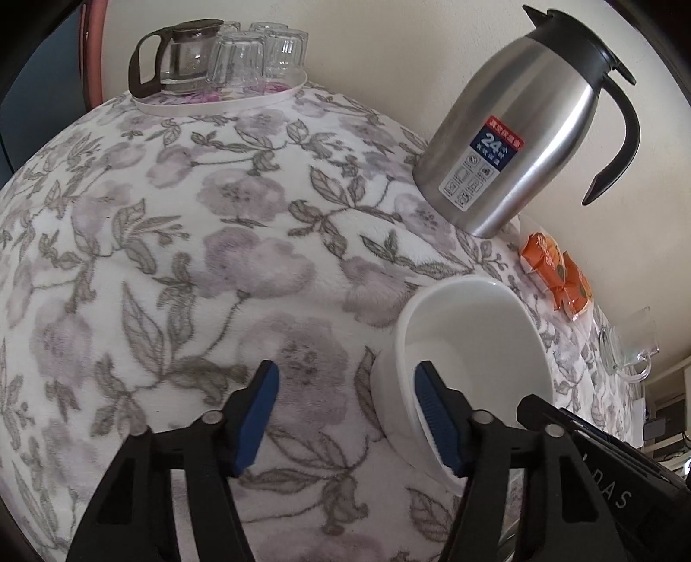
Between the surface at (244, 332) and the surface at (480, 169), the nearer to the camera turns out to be the surface at (244, 332).
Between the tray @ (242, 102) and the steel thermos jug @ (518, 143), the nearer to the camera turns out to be the steel thermos jug.
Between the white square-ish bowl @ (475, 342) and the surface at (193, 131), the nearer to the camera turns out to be the white square-ish bowl @ (475, 342).
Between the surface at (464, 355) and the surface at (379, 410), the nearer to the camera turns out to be the surface at (379, 410).
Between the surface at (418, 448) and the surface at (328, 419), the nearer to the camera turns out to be the surface at (418, 448).
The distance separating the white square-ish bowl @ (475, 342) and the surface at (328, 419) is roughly 4.4 inches.
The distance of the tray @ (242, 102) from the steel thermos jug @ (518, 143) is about 11.6 inches.
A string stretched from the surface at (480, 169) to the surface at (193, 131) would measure 11.4 inches.
